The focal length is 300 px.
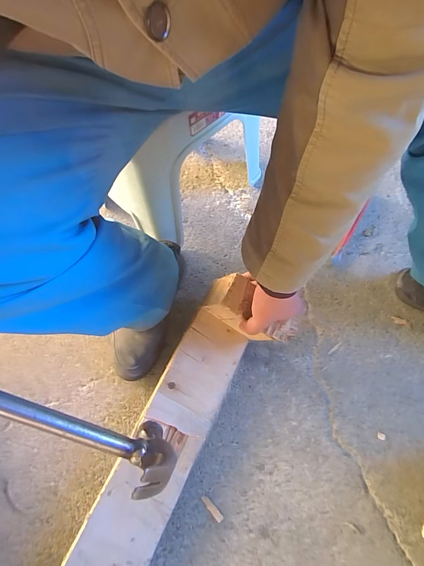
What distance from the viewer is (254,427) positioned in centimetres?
55.1

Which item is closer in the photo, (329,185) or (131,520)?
(329,185)

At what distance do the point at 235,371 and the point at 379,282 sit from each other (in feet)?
1.190

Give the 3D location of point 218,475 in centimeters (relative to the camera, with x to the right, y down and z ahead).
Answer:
(1.1, 32.9, 52.1)

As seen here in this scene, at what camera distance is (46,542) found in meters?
0.487

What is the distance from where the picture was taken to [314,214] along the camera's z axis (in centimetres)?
31.1

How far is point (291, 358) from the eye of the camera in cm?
59.2

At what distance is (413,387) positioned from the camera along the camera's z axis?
577 mm

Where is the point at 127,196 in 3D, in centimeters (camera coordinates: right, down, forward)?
(-15.4, -16.0, 55.8)

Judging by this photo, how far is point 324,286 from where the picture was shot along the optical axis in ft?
2.090

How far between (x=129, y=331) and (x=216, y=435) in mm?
247

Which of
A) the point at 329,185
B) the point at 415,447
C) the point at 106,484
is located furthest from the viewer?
the point at 415,447

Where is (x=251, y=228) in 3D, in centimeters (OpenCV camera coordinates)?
(5.2, -7.2, 40.1)

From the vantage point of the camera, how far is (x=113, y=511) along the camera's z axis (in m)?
0.459

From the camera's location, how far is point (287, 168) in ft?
0.983

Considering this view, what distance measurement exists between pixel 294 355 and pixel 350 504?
254mm

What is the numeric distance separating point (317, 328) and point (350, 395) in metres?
0.134

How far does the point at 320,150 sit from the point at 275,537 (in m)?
0.571

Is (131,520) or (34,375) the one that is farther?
(34,375)

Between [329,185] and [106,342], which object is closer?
[329,185]

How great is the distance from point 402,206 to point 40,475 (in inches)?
36.39

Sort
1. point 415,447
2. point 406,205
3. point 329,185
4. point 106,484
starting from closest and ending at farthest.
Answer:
1. point 329,185
2. point 106,484
3. point 415,447
4. point 406,205

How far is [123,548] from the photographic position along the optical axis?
1.493ft
